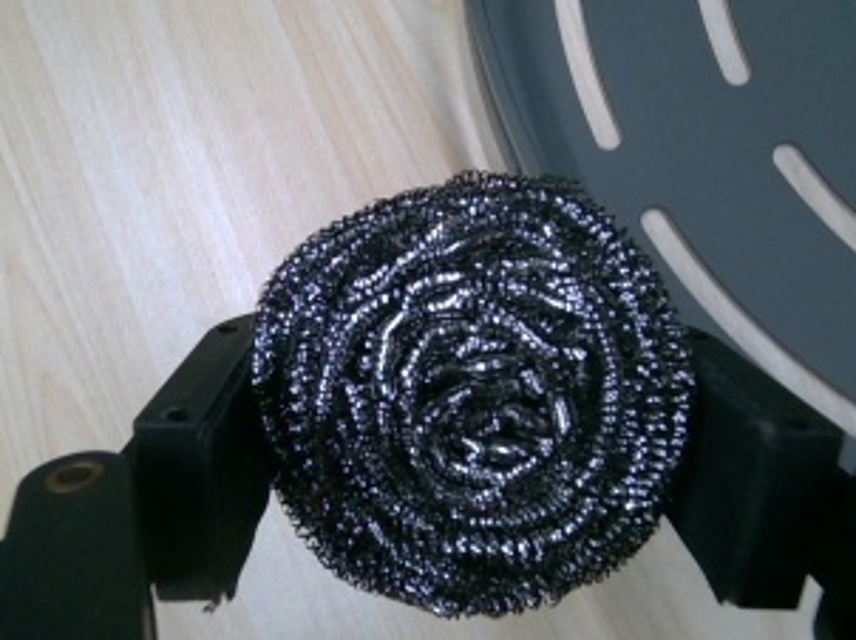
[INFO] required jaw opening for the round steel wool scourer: 2 inches
